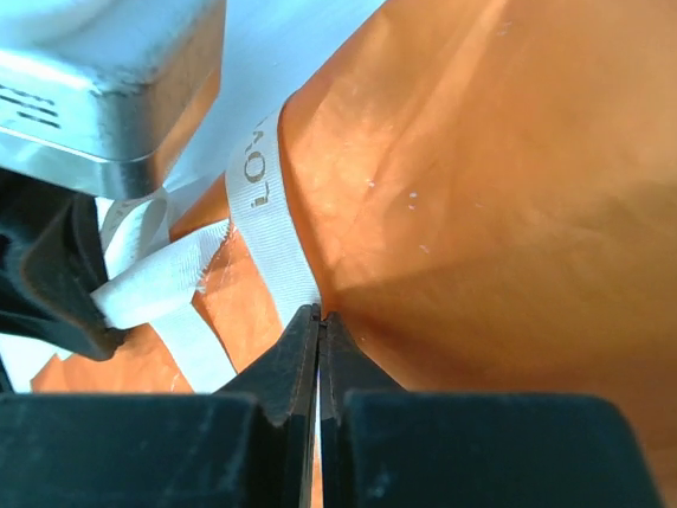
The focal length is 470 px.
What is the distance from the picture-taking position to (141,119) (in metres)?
0.067

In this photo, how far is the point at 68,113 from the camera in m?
0.062

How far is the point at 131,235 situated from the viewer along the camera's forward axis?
0.205 meters

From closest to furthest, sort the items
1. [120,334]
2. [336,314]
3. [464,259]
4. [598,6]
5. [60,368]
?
1. [598,6]
2. [464,259]
3. [336,314]
4. [120,334]
5. [60,368]

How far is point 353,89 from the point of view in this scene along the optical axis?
12.2 centimetres

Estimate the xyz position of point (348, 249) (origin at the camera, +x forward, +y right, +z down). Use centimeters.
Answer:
(13.4, 0.3, -0.1)

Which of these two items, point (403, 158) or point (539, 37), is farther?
point (403, 158)

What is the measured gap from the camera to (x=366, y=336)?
13.8cm

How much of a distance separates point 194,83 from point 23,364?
0.296 metres

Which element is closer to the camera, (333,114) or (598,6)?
(598,6)

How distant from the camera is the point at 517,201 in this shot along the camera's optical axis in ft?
0.327

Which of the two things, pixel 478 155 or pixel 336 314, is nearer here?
pixel 478 155

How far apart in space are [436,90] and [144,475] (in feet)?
0.333

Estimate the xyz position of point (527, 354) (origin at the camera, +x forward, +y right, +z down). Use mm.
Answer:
(107, 44, 23)

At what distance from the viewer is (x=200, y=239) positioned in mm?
163

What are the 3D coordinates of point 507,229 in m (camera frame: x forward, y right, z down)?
(0.102, 0.037, -0.005)

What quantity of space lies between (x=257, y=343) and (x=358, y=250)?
60 mm

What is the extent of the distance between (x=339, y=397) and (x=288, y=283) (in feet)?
0.238

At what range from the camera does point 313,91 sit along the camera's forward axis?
13.0cm

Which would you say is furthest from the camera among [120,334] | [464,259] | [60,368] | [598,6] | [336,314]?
[60,368]

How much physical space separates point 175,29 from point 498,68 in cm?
6.5

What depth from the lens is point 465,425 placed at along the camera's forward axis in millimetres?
33

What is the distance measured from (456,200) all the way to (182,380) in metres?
0.141
